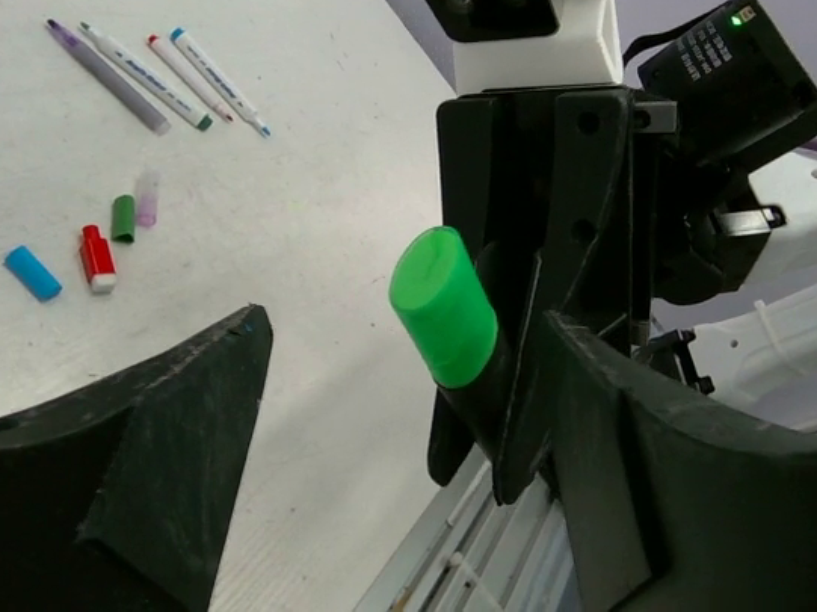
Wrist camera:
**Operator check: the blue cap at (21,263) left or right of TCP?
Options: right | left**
left

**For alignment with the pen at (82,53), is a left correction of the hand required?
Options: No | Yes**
Yes

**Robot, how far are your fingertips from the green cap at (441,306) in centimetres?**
2.0 cm

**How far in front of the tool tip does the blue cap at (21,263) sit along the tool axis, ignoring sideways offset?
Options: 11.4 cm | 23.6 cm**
11.4 cm

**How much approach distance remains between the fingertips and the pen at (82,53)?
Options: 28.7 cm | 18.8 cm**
28.7 cm

